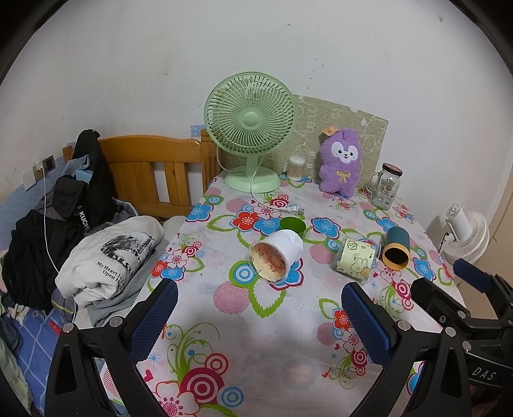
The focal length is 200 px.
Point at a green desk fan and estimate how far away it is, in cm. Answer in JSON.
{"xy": [250, 110], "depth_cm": 38.5}
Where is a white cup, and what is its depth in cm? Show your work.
Position in the image: (276, 262)
Opposite edges: (256, 269), (302, 240)
Size in pixels = √((302 − 256)² + (269 − 240)²) = 54 px
True size ≈ 9.2 cm
Depth = focal length × true size ÷ size in pixels = 200 × 9.2 ÷ 54 = 34.1 cm
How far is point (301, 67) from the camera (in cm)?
46.4
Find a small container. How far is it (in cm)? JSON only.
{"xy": [385, 186], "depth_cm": 51.7}
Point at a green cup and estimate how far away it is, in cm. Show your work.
Position in the image: (296, 225)
Opposite edges: (280, 220), (304, 230)
Size in pixels = √((304 − 280)² + (230 − 220)²) = 26 px
True size ≈ 5.3 cm
Depth = focal length × true size ÷ size in pixels = 200 × 5.3 ÷ 26 = 40.8 cm
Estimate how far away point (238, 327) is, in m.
0.248
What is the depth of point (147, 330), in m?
0.069
